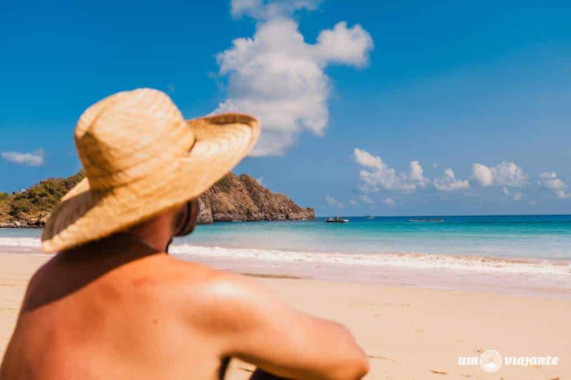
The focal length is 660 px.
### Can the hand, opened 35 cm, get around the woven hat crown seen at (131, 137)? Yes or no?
Yes.

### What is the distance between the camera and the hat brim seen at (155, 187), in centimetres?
Approximately 105.2 cm.

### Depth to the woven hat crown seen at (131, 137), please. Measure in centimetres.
I'd say 105.0 cm.

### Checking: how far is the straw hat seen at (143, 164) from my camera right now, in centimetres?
Approximately 105.7 cm.

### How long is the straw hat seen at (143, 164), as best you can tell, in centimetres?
About 38.9 cm, I think.

